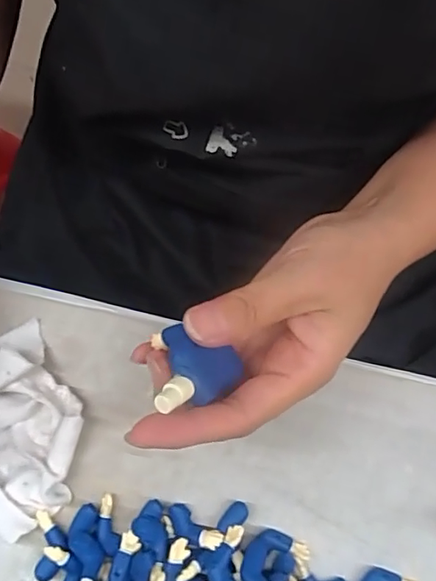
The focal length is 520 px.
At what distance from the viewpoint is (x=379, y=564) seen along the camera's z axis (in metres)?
0.222

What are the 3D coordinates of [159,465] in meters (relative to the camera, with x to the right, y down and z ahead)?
(-0.027, 0.082, 0.238)

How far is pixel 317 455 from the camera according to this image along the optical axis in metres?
0.236

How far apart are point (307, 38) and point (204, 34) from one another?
0.046 m

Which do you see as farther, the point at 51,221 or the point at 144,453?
the point at 51,221

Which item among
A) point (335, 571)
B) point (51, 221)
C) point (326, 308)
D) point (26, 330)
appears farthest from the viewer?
point (51, 221)

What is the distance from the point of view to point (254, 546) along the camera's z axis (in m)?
0.218

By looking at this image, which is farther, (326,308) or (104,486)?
(104,486)

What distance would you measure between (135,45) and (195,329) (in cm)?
14.5

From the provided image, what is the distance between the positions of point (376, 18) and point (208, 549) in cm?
23.1

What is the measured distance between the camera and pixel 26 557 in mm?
230

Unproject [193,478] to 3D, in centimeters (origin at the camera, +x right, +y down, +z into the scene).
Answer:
(-1.1, 8.7, 23.6)

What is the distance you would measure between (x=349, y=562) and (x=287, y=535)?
0.030m

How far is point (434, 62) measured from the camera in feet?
0.749

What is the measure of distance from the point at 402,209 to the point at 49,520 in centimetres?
21.1

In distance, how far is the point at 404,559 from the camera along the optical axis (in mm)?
220

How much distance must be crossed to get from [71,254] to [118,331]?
12.4 centimetres

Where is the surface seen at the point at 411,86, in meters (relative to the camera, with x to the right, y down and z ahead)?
(0.093, -0.097, 0.247)

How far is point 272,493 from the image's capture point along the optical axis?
23.4cm

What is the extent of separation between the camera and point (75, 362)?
254 millimetres

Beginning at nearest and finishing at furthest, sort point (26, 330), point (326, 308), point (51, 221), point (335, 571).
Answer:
point (326, 308), point (335, 571), point (26, 330), point (51, 221)

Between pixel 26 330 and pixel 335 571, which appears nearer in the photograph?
pixel 335 571

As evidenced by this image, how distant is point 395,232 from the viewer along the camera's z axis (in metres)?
0.223
